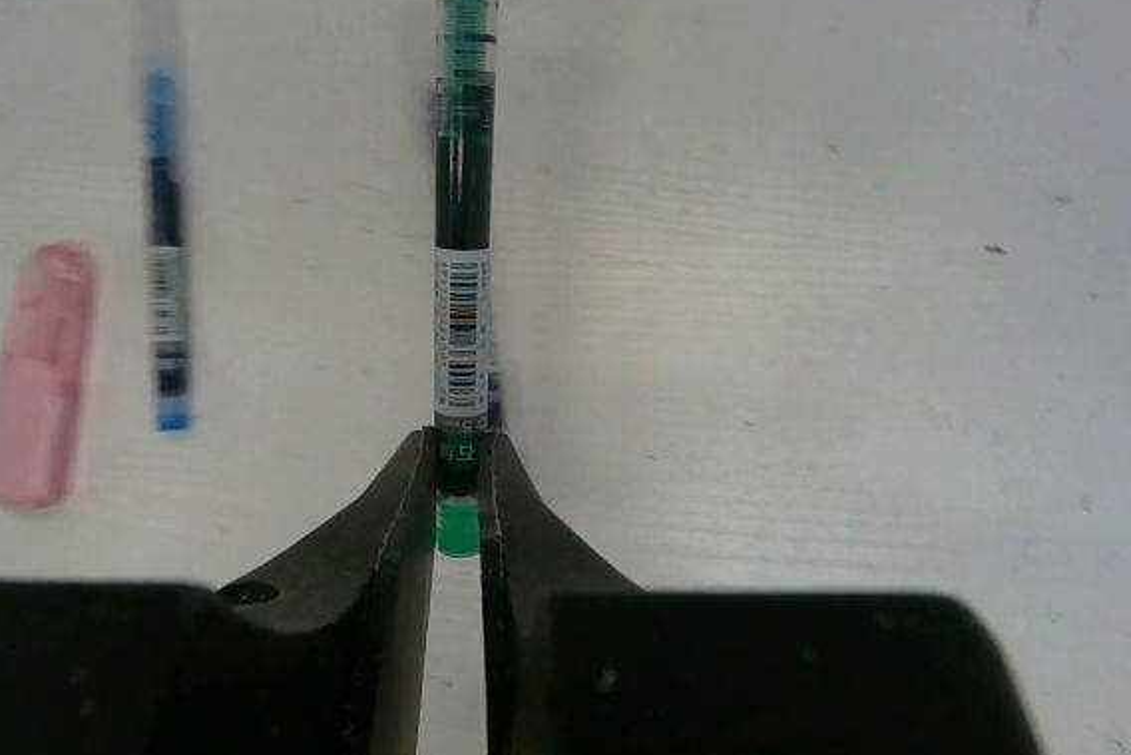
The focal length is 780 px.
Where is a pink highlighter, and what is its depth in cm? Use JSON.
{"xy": [30, 439], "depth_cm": 24.6}
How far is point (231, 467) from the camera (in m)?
0.248
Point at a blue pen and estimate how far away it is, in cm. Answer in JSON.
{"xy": [156, 0], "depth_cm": 24.9}
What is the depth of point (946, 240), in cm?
21.5
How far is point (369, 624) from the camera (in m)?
0.071
